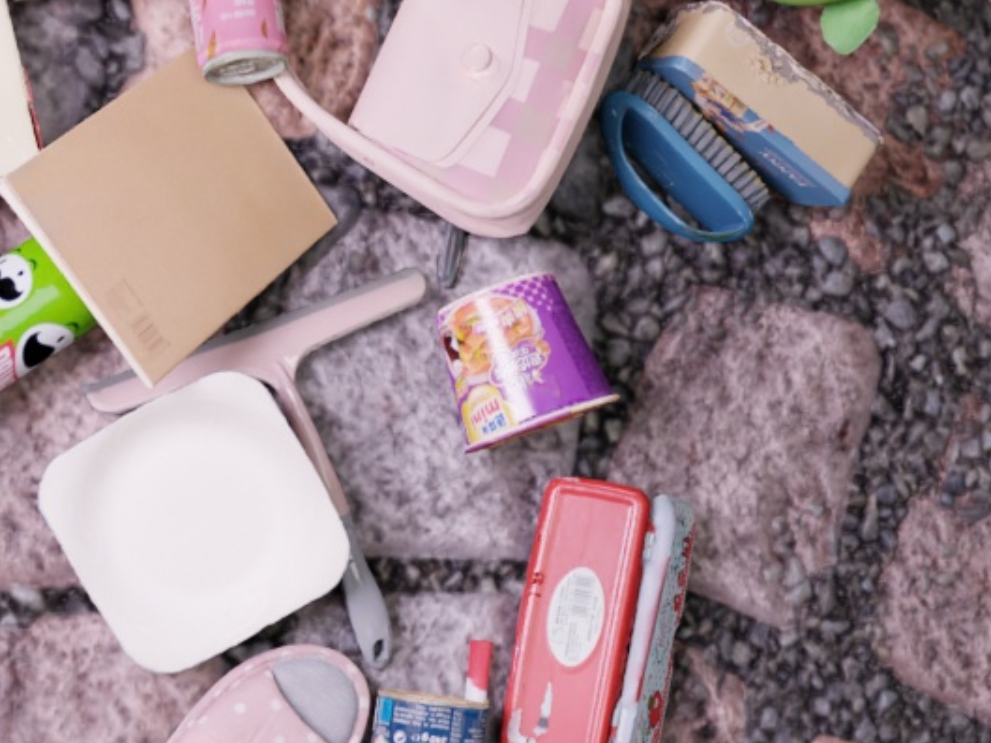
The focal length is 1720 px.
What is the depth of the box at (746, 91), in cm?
121.3
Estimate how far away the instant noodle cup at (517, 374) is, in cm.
114.7
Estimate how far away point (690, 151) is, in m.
1.18
